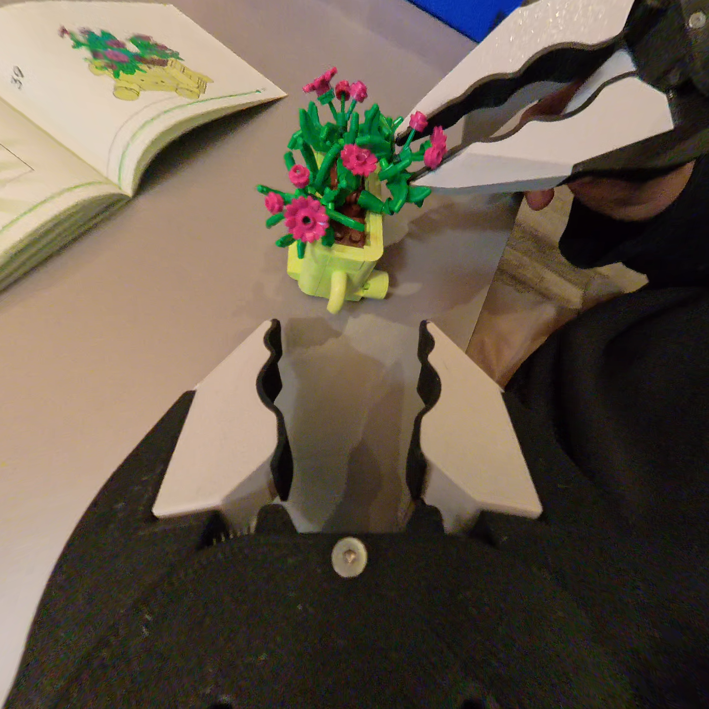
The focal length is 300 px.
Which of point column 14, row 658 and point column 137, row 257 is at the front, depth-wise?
Point column 14, row 658.
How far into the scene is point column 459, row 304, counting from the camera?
0.191 m.
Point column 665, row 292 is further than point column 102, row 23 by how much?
0.033 m.
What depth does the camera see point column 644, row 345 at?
0.179 m.
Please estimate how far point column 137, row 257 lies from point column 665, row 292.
0.332 m.
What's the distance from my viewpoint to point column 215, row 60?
0.198 m.
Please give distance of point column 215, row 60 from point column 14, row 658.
0.319 m.
